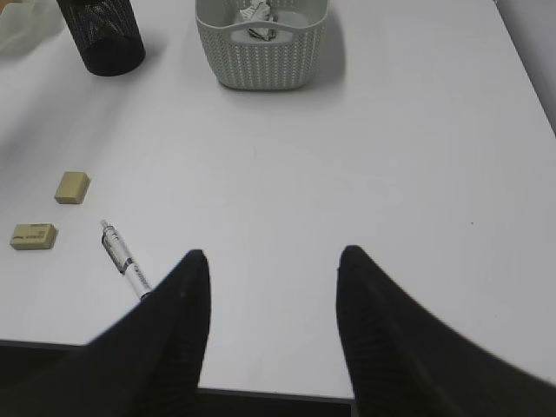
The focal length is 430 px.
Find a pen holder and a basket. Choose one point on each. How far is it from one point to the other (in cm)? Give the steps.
Pen holder: at (102, 25), depth: about 49.4 cm
Basket: at (246, 62), depth: about 47.7 cm
Difference across the image: about 17.3 cm
Depth difference = 49.4 - 47.7 = 1.7 cm
Straight-line distance = sqrt(difference across the image^2 + depth difference^2) = sqrt(17.3^2 + 1.7^2) = 17.4 cm
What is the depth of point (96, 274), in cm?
37.2
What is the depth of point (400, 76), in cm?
53.0
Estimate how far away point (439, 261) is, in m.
0.376
